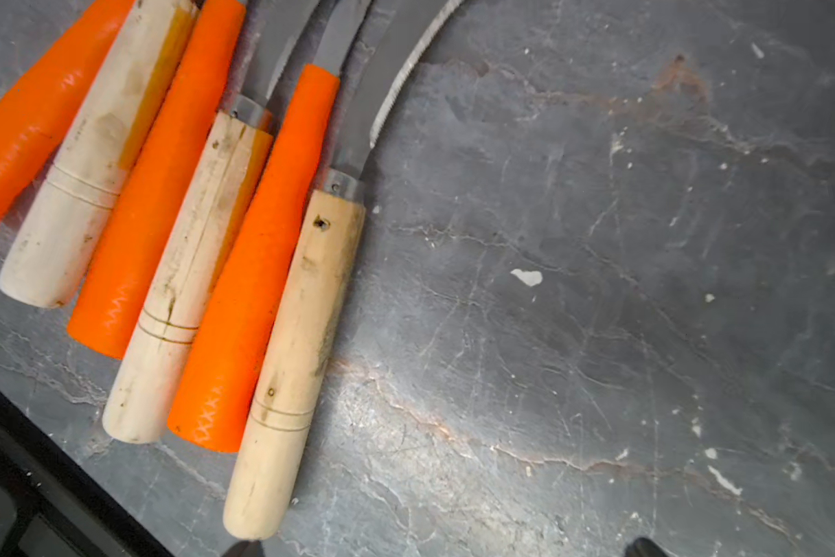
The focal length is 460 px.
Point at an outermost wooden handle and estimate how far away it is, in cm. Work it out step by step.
Position in the image: (299, 348)
Endpoints: (267, 349), (327, 365)
Apparent size = √((327 − 267)² + (365 − 349)²) = 62 px
Actual size ≈ 2.2 cm
Distance = focal length × actual size ÷ apparent size = 460 × 2.2 ÷ 62 = 16.3 cm
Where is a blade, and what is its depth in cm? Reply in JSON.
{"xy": [389, 71], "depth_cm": 17.8}
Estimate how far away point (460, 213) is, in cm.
17.7
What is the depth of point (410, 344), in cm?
18.4
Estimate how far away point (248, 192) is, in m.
0.18
